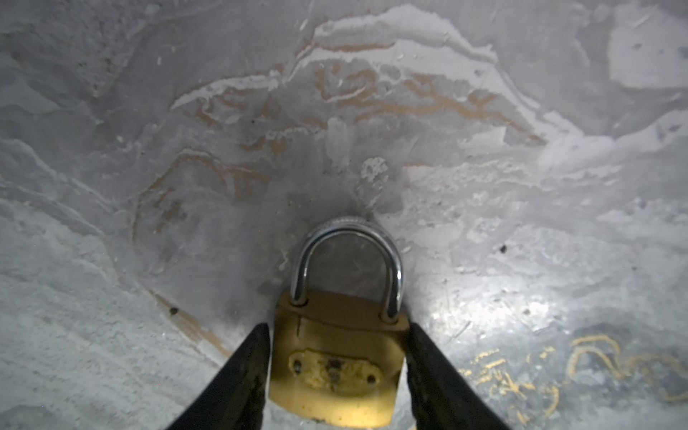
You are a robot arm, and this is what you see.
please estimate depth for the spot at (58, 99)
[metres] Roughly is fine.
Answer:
0.09 metres
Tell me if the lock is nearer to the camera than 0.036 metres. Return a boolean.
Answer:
False
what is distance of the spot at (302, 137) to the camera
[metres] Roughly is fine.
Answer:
0.09 metres
